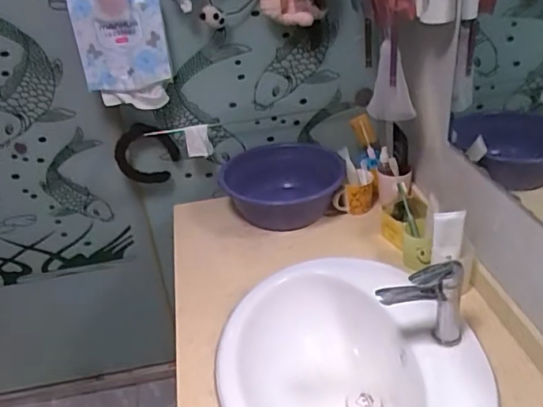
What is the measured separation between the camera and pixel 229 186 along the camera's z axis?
55.60 inches

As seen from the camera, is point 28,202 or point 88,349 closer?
point 28,202

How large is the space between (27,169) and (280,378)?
36.05 inches

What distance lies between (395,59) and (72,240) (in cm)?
107.1

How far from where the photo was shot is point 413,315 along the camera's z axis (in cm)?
100.2

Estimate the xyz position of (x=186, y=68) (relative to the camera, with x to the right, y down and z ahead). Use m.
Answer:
(-0.213, -0.339, 1.313)

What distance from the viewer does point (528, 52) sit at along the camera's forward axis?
1.418 metres

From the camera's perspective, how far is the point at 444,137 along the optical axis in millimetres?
1155

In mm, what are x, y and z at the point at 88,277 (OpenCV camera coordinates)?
(-574, 231, 1634)

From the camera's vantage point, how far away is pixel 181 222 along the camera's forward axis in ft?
4.689

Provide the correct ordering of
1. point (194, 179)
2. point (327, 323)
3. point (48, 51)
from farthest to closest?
point (194, 179)
point (48, 51)
point (327, 323)

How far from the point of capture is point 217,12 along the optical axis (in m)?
1.222

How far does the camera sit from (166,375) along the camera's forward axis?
71.95 inches

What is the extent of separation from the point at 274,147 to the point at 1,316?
1.052 m

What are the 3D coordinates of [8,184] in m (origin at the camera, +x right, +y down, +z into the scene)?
(-0.736, -0.052, 1.457)

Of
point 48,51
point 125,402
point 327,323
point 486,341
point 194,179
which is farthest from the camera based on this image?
point 125,402

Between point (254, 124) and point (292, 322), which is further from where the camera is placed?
point (254, 124)

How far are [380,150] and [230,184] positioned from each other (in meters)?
0.404

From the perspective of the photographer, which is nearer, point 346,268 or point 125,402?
point 346,268

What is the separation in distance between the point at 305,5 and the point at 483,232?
0.639 metres

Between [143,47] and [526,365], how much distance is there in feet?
3.400

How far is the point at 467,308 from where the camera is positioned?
1061 millimetres

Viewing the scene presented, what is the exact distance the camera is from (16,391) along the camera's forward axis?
1821mm
